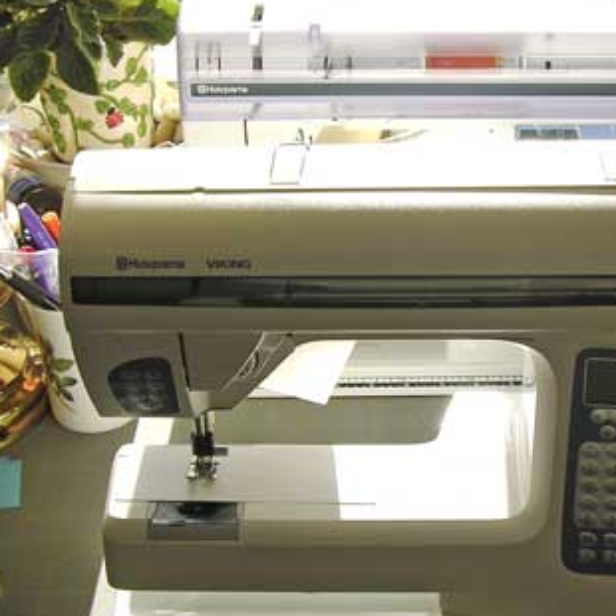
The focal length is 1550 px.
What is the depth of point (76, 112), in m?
1.359
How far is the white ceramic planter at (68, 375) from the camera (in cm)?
116.6
